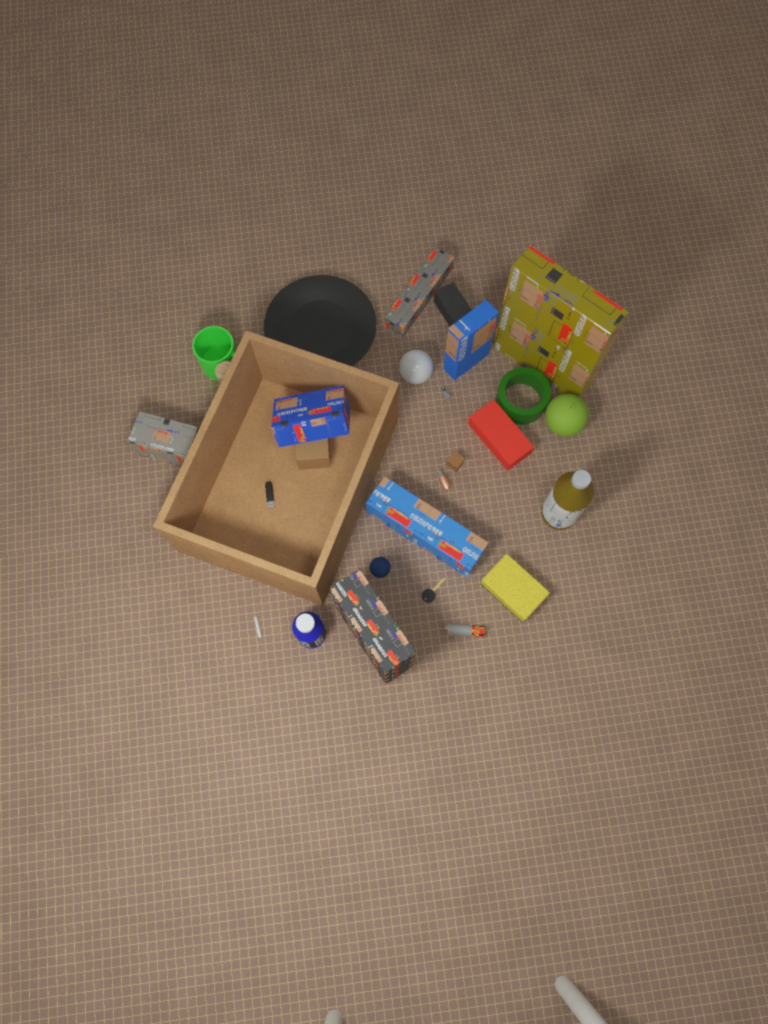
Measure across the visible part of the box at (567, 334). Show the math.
True size ≈ 21.5 cm
Edge pixels: (505, 292), (603, 359)
Size in pixels = √((603 − 505)² + (359 − 292)²) = 119 px
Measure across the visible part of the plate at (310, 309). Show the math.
True size ≈ 22.3 cm
Edge pixels: (274, 297), (375, 332)
Size in pixels = √((375 − 274)² + (332 − 297)²) = 107 px
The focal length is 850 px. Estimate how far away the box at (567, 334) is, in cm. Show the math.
Depth = focal length × true size ÷ size in pixels = 850 × 21.5 ÷ 119 = 153.6 cm
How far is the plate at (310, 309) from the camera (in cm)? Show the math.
Depth = focal length × true size ÷ size in pixels = 850 × 22.3 ÷ 107 = 177.1 cm
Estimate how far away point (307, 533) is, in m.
1.62
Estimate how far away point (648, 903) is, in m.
1.44
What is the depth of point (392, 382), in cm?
153.0
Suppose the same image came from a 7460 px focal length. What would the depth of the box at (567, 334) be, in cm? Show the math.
Depth = focal length × true size ÷ size in pixels = 7460 × 21.5 ÷ 119 = 1347.8 cm
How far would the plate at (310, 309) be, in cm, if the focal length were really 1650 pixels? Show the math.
Depth = focal length × true size ÷ size in pixels = 1650 × 22.3 ÷ 107 = 343.9 cm
